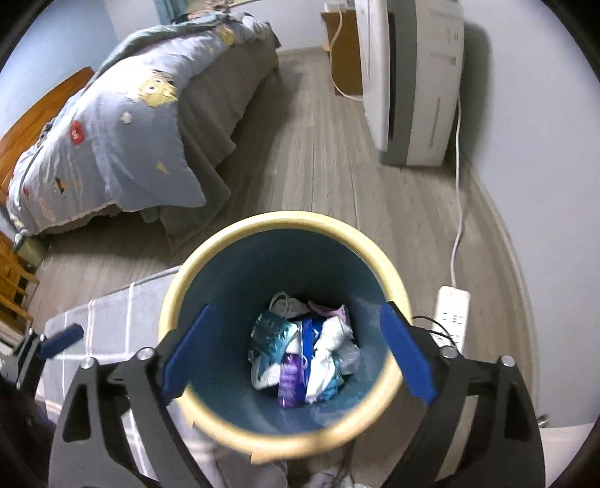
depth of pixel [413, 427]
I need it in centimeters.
29.3

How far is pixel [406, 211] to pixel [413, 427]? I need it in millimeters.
519

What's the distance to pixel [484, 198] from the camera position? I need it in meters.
0.463

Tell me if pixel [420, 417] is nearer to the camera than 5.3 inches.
No

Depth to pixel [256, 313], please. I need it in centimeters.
39.2

